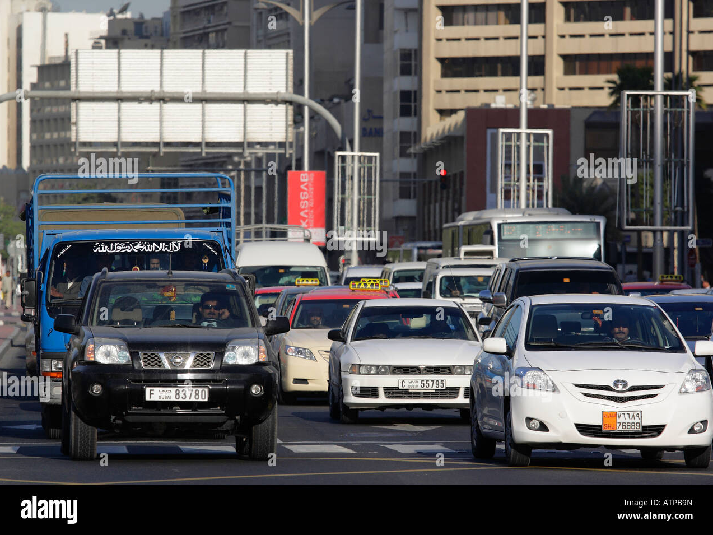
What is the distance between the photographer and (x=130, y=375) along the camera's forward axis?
1213 cm

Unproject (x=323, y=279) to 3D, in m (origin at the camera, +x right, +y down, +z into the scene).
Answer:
(-0.72, 0.26, 33.47)

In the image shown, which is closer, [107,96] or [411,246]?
[107,96]

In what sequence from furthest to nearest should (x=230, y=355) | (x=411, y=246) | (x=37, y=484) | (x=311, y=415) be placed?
(x=411, y=246), (x=311, y=415), (x=230, y=355), (x=37, y=484)

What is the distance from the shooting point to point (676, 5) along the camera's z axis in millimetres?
55685

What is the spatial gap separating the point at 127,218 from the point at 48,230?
2.07 metres

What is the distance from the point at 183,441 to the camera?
49.0 ft

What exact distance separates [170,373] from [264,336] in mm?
961

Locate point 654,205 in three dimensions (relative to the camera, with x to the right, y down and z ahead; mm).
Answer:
(6960, -1452, 35780)

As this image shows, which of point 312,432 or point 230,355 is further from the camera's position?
point 312,432

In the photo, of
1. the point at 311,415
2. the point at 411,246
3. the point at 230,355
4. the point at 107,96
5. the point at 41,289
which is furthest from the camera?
the point at 411,246

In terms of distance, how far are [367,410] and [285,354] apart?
1646 mm

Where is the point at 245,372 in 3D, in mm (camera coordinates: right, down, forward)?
(-897, 843, 12328)

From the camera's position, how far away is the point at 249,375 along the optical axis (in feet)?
40.3

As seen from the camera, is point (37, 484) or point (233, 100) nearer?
point (37, 484)

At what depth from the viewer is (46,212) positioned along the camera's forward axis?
19.2 metres

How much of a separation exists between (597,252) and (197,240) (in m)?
20.4

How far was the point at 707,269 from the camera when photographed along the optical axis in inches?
2948

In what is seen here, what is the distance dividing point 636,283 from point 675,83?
3630 cm

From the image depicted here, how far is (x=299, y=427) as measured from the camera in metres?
17.2

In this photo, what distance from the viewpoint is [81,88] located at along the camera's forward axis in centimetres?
5300

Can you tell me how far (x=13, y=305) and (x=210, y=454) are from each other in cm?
6122

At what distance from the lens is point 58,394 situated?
14.9 m
